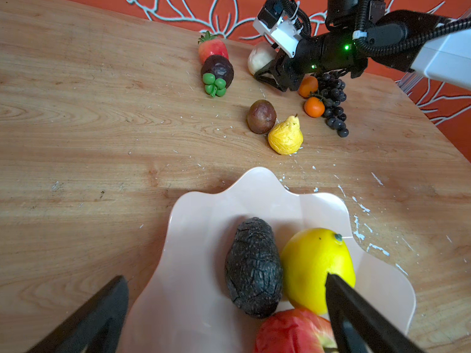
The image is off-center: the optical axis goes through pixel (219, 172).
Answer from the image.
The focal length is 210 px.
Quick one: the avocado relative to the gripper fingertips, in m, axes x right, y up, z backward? (0.026, -0.031, -0.087)
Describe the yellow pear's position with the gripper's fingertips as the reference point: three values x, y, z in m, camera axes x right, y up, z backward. (0.097, 0.094, -0.238)
